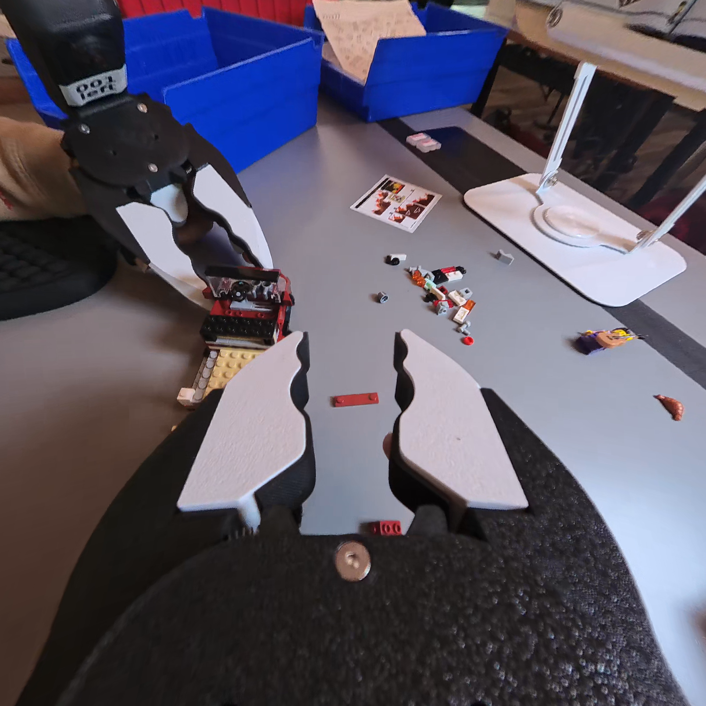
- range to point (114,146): 20cm
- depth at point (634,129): 136cm
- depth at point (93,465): 18cm
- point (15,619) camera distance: 14cm
